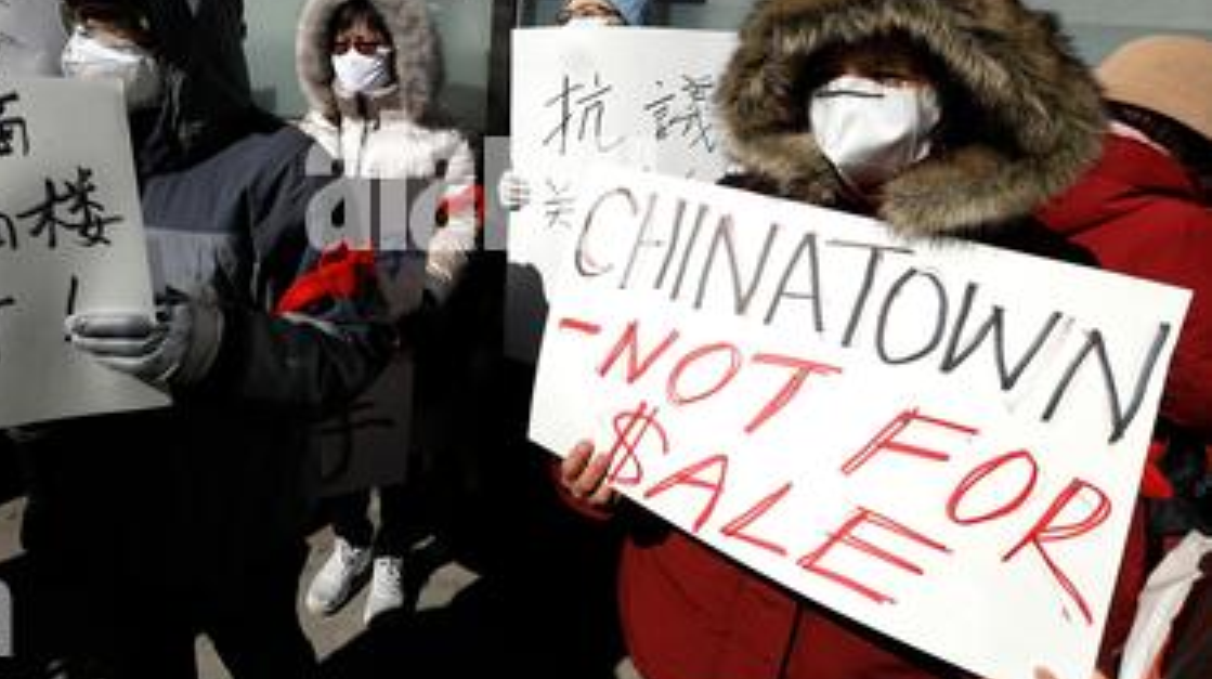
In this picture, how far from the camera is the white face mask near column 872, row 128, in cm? It's about 100.5 cm away.
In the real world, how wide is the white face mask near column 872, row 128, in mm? 137 mm or so.
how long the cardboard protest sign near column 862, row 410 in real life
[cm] I'd guess 64.6 cm.
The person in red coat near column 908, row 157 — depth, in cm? Looks like 101.2 cm.
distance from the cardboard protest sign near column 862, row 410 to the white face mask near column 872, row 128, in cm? Around 30.7 cm.
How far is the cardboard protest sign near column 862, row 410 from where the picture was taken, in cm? I'd estimate 95.6 cm.
